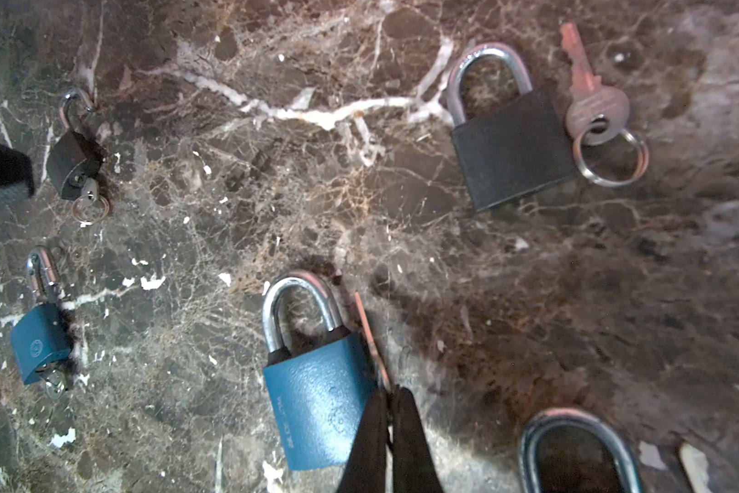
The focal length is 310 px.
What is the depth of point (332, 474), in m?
0.130
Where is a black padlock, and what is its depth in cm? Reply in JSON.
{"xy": [513, 146], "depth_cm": 9.6}
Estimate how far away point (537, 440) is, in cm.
9.6
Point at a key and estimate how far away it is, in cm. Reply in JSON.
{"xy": [598, 110], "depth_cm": 9.4}
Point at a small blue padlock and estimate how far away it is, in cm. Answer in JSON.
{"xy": [321, 384], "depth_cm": 11.4}
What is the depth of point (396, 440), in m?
0.070
